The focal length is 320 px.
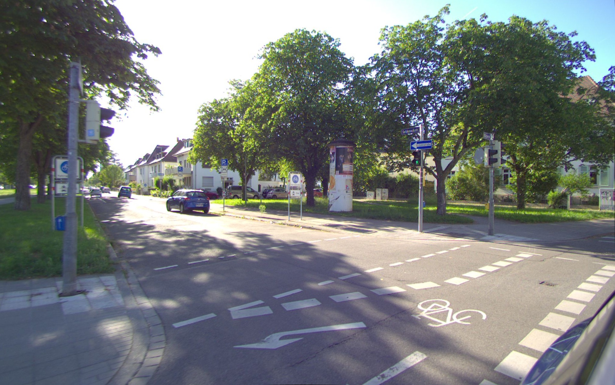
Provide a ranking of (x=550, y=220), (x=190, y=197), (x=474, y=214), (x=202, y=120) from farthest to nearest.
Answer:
1. (x=202, y=120)
2. (x=190, y=197)
3. (x=474, y=214)
4. (x=550, y=220)

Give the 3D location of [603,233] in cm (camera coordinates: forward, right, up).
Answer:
(1130, 1066, -151)

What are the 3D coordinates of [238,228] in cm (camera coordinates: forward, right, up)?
(1140, -234, -138)

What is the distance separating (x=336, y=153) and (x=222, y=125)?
14.0 m

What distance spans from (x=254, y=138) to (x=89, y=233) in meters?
12.3

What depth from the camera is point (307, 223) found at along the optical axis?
1305 cm

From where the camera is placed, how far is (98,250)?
22.1ft

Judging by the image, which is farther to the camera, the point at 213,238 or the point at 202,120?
the point at 202,120

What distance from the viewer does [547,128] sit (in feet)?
48.8

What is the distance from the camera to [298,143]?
21.1 metres

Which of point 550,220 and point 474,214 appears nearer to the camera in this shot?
point 550,220

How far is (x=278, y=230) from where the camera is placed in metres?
11.4

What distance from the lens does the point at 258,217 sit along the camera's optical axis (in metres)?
16.0

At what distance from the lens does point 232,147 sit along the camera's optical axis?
27.9m

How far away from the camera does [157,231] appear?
37.0 ft

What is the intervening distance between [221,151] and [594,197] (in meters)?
30.7

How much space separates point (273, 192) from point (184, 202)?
2337 cm

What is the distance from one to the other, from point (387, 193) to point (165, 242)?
35190 mm

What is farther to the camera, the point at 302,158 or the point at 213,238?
the point at 302,158

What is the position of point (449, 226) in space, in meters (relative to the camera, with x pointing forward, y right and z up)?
(12.15, 5.59, -1.38)

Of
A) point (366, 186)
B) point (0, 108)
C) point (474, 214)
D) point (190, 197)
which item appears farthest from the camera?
point (366, 186)

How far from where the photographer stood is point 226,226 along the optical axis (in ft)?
39.4

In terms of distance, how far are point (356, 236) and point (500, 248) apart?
152 inches
